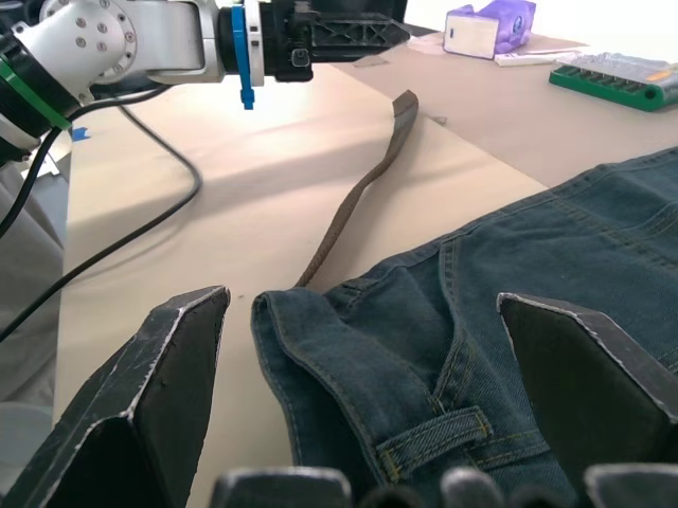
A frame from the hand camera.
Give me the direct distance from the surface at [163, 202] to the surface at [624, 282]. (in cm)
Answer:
35.5
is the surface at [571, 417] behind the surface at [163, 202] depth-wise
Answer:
No.
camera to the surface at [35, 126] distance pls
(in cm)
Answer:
27.1
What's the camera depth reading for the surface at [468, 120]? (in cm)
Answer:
46.8
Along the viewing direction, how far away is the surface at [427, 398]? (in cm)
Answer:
18.0
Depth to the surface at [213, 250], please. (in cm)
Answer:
31.3
